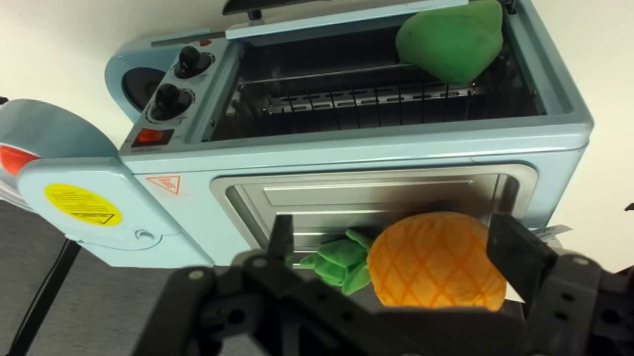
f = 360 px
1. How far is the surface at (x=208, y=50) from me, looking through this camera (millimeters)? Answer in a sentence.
From the lens, the surface at (x=208, y=50) is about 352mm away.
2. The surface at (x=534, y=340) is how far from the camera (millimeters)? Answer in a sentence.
In camera coordinates, the surface at (x=534, y=340) has a depth of 75mm.
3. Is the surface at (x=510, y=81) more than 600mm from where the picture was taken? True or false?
false
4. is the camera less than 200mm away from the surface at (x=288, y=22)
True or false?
false
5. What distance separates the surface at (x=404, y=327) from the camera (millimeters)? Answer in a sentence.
The estimated depth of the surface at (x=404, y=327) from the camera is 90mm.
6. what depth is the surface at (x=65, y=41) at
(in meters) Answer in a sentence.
In camera coordinates, the surface at (x=65, y=41) has a depth of 0.439m.
